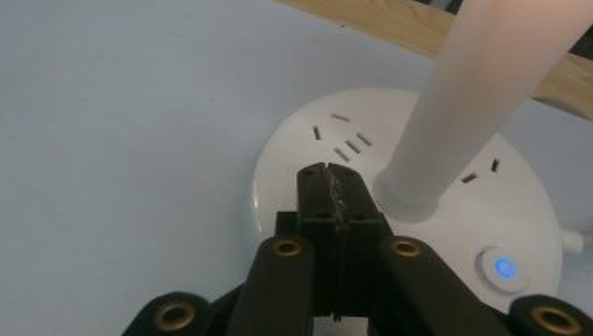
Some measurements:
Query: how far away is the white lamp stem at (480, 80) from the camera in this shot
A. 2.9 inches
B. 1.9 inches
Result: A. 2.9 inches
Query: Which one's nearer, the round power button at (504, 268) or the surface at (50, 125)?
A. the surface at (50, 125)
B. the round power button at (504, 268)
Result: B. the round power button at (504, 268)
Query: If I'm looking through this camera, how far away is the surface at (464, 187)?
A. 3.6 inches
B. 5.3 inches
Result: B. 5.3 inches
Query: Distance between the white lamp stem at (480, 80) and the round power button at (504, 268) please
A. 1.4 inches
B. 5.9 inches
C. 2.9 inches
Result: C. 2.9 inches
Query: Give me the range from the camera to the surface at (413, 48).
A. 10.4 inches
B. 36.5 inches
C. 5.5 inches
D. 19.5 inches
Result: A. 10.4 inches
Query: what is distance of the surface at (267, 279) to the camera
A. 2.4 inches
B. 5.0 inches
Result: A. 2.4 inches
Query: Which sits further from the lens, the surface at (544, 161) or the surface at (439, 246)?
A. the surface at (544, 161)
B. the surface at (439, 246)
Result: A. the surface at (544, 161)
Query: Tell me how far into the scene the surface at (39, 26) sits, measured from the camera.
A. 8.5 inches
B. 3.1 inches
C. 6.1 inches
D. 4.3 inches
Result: A. 8.5 inches
